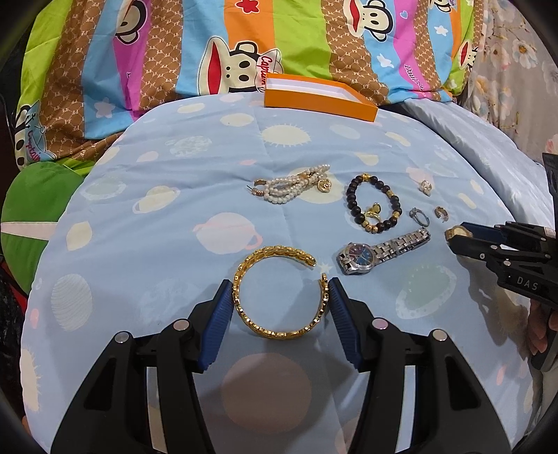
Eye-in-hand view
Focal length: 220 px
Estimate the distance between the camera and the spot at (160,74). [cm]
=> Estimated at 37 cm.
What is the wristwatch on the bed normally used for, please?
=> Telling the time
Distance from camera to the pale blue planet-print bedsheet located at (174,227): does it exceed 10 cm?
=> yep
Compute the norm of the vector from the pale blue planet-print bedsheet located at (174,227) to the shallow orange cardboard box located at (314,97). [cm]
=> 30 cm
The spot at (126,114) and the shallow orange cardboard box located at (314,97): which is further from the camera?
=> Farther: the spot at (126,114)
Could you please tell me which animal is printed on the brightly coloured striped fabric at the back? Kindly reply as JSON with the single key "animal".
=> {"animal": "dog"}
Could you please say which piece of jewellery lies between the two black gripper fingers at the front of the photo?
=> A gold-coloured open bangle
